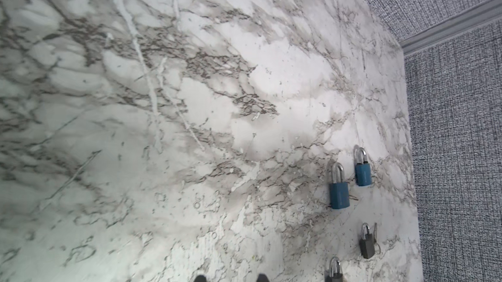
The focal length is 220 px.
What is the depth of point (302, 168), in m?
0.283
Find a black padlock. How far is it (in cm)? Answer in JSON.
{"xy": [366, 242], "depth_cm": 35.3}
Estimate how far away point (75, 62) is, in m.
0.143
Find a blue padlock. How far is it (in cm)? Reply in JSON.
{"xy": [338, 187], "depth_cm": 30.9}
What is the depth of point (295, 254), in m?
0.258
